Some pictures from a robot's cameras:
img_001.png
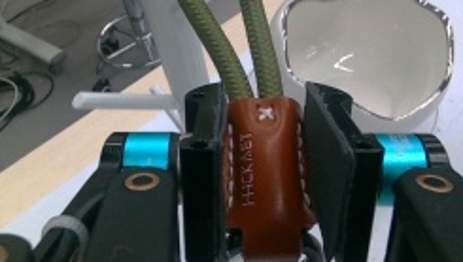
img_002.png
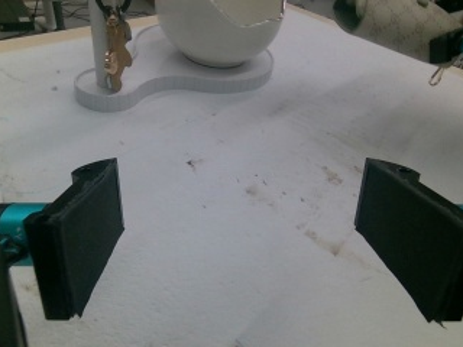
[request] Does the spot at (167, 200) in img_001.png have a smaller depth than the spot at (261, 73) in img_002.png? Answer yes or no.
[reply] Yes.
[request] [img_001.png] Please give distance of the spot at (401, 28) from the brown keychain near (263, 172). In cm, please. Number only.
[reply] 25.4
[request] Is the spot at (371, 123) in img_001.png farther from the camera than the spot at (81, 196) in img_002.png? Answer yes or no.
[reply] Yes.
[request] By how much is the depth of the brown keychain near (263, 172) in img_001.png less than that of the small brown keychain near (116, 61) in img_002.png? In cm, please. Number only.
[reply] 15.2
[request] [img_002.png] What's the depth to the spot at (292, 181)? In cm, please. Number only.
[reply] 25.2
